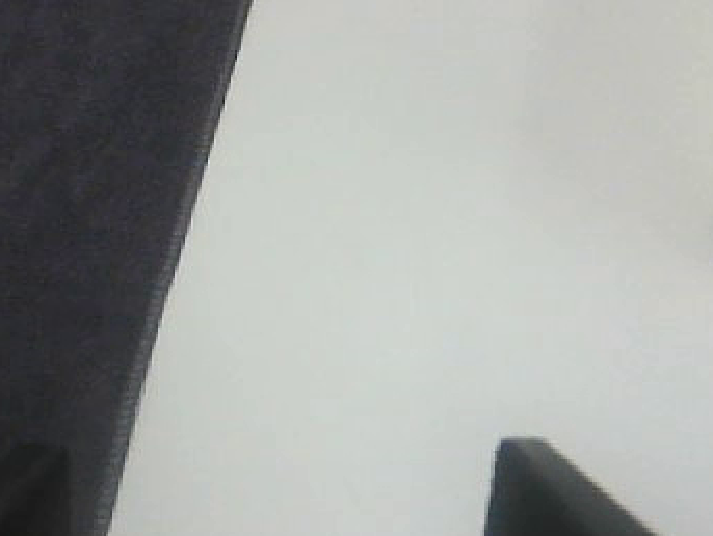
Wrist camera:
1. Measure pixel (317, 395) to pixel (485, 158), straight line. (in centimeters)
It's about 13 centimeters.
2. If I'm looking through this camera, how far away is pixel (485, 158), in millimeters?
Estimated at 429 millimeters.
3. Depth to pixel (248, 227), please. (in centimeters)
Estimated at 40 centimeters.
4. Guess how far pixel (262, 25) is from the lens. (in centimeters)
46 centimeters, roughly.
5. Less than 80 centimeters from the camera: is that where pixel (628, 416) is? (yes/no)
Yes
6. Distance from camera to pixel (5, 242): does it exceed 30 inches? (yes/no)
No
